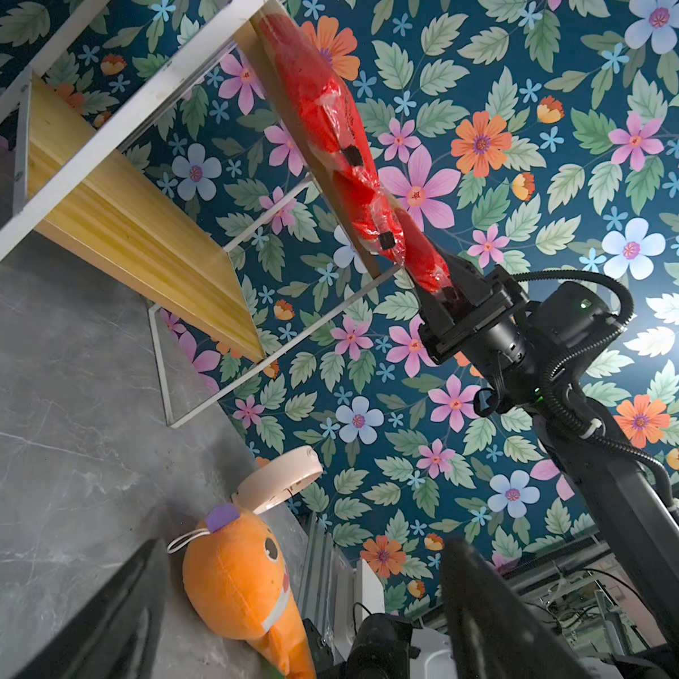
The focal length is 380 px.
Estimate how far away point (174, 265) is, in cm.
38.8
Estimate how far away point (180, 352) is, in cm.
64.0
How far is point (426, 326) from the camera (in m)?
0.403
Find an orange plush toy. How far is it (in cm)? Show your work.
Position in the image: (234, 559)
Endpoints: (197, 611), (289, 585)
Size in pixels = √((289 - 197)² + (611 - 585)²) = 96 px
Actual size ≈ 8.9 cm
Depth = focal length · actual size / size in pixels = 380 · 8.9 / 96 = 35.2 cm
